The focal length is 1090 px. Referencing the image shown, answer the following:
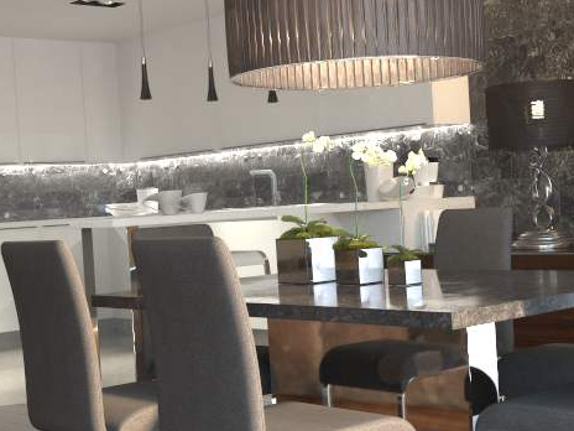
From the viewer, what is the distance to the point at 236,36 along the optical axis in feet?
10.6

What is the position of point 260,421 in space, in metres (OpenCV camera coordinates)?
(-0.06, 0.45, 2.40)

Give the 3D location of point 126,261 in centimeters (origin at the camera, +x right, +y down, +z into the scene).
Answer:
(-131, 38, 898)

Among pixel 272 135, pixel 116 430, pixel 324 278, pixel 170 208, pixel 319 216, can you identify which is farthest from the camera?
pixel 272 135

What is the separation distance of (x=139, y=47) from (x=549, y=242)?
4551mm

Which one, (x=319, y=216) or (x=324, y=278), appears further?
(x=319, y=216)

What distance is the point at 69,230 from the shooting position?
898cm

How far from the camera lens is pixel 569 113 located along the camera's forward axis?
5937mm

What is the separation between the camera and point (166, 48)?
29.6ft

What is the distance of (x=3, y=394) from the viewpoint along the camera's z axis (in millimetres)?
6480

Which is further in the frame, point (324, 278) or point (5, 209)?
point (5, 209)

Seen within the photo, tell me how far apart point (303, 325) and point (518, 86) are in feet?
9.55

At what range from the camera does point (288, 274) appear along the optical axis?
3593 mm

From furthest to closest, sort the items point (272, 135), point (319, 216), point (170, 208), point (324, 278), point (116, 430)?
point (272, 135), point (319, 216), point (170, 208), point (324, 278), point (116, 430)

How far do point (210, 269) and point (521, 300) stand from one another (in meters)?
0.77

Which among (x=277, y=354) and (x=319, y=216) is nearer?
(x=277, y=354)

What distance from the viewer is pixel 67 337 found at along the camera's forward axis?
2.99m

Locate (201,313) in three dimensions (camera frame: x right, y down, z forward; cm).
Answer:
(-19, 22, 248)

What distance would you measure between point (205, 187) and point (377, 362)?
6.07 m

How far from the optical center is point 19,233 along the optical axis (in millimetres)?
8693

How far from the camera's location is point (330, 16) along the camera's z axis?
3009 millimetres

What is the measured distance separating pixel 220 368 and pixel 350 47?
102 centimetres

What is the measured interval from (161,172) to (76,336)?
685 centimetres
